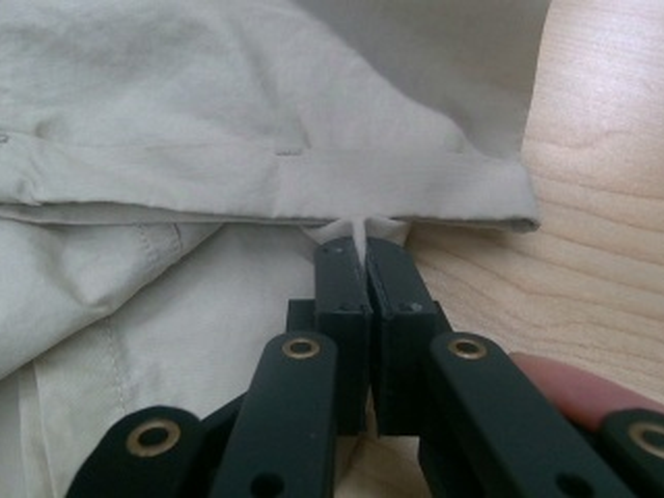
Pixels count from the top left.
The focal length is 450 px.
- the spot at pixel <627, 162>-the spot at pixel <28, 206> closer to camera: The spot at pixel <28, 206>
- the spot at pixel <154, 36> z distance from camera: 96 millimeters
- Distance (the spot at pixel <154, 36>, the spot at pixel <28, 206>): 44 millimeters
